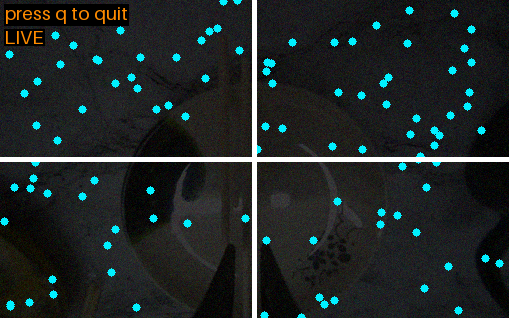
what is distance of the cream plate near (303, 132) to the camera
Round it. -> 10 cm from the camera.
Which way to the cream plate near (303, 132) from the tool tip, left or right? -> That's right.
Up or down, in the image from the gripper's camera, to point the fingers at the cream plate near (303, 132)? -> Up in the wrist-cam view.
